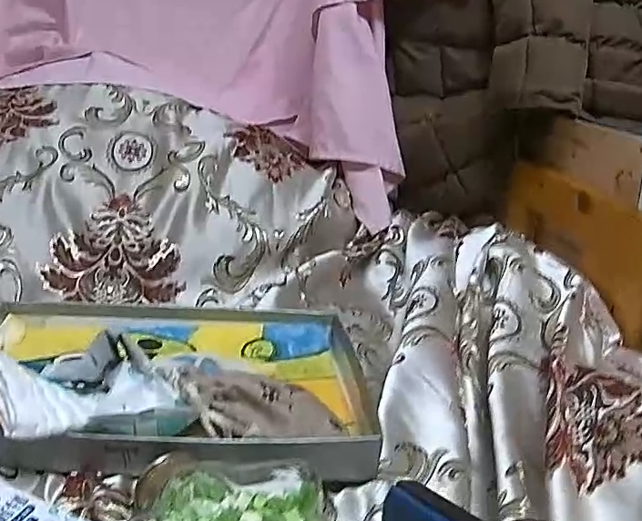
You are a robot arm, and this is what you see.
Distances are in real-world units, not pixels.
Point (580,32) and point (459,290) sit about 37.3 cm from each other.
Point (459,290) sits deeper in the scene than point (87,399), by 23.7 cm.
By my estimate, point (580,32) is 77.6 cm from the camera.
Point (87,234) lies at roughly 75.7 cm from the camera.
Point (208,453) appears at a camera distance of 43.7 cm.
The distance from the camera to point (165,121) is 89.5 cm.
